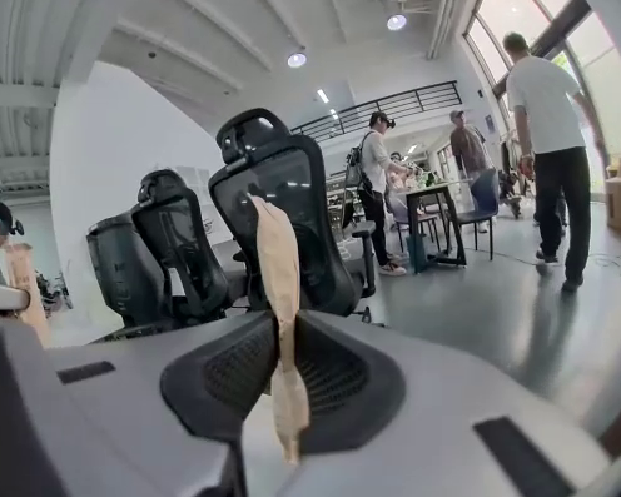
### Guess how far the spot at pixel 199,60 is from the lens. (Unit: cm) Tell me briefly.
308 cm, roughly.

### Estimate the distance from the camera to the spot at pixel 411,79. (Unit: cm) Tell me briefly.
Around 372 cm.

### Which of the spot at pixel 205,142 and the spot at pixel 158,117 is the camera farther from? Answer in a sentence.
The spot at pixel 205,142 lies farther out.

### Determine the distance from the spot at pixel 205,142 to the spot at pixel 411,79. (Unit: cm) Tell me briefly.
563 cm

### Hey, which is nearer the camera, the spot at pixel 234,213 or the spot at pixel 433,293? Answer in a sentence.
I'd say the spot at pixel 234,213.

